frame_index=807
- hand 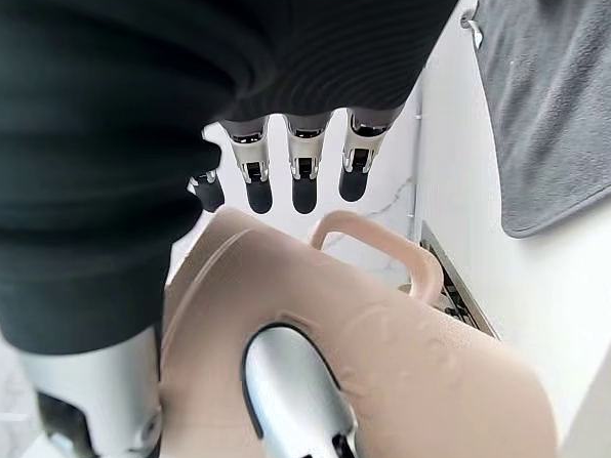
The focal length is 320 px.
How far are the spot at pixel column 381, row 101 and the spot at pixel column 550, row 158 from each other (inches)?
Close to 9.3 in.
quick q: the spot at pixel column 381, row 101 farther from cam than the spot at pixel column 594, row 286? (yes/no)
no
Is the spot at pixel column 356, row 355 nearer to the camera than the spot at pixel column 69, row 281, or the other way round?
The spot at pixel column 69, row 281, by the look of it.
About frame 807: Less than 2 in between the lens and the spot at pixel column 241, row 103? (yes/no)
no
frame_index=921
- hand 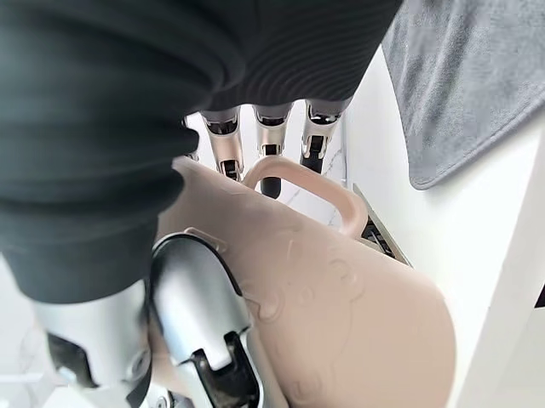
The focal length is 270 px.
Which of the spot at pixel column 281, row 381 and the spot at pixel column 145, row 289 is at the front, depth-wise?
The spot at pixel column 145, row 289, by the look of it.
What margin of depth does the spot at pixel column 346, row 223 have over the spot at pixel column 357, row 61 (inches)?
The spot at pixel column 346, row 223 is farther by 2.9 in.
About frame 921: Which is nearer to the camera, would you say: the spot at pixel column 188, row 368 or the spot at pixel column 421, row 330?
It's the spot at pixel column 188, row 368.
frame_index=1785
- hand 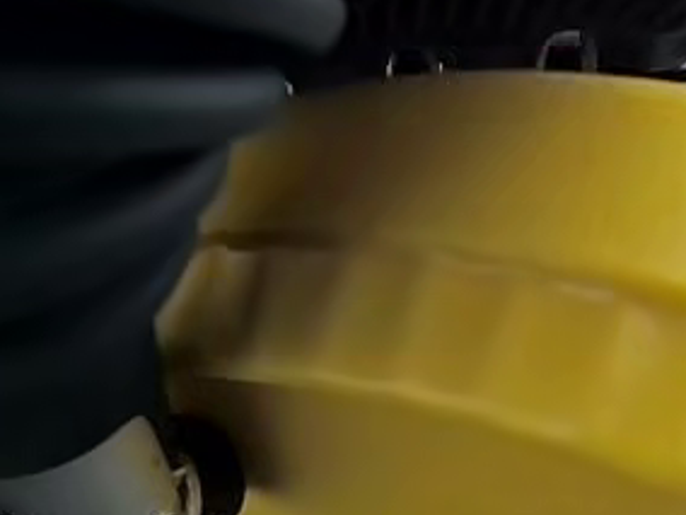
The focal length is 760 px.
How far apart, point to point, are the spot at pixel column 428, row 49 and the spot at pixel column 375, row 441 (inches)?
~2.0 in
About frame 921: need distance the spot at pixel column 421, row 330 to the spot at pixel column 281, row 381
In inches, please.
That's roughly 2.4 in.
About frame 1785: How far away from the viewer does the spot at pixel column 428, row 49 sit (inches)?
Maybe 3.8 in.
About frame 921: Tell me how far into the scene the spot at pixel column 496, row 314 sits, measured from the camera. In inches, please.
Approximately 9.4 in.
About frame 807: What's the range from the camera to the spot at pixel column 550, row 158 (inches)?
Close to 10.4 in.
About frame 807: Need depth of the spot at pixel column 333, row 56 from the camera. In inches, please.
Roughly 2.9 in.
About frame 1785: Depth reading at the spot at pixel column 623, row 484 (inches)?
It's about 3.2 in away.
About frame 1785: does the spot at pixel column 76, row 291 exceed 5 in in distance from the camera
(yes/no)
no
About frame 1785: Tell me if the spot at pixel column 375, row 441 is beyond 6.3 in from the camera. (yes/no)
no
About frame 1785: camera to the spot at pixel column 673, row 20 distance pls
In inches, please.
Roughly 3.2 in from the viewpoint.
